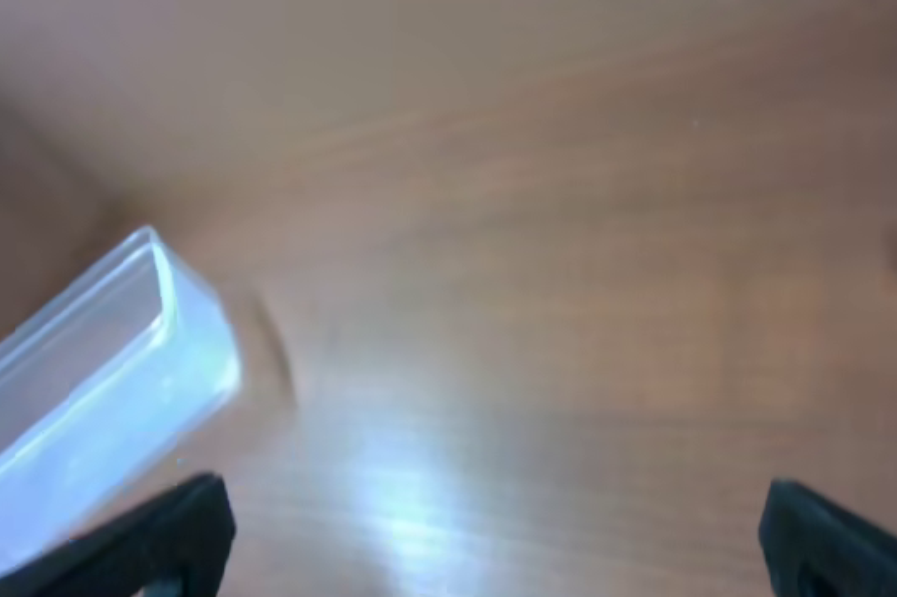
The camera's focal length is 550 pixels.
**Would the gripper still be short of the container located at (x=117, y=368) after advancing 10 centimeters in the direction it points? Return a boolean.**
true

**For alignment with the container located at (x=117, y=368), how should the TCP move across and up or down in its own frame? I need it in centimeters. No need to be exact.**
left by 30 / down by 15

